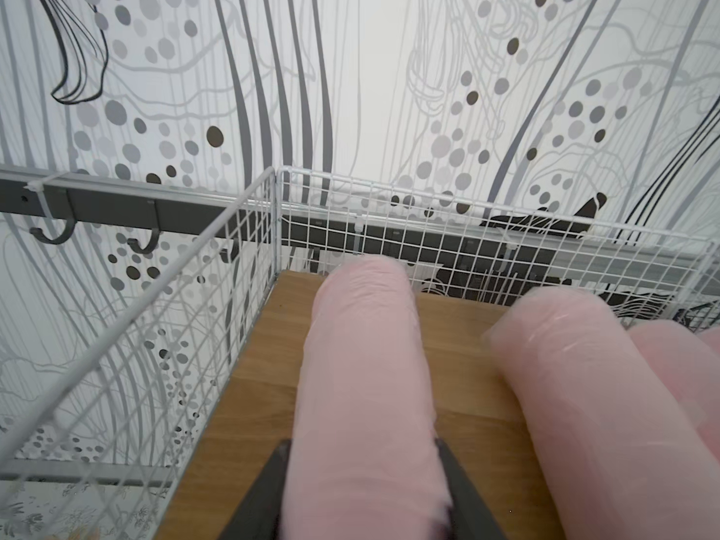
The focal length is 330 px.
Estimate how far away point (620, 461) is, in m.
0.105
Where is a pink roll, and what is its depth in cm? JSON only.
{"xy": [644, 492], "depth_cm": 9.7}
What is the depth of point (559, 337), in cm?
14.5
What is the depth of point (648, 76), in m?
0.271
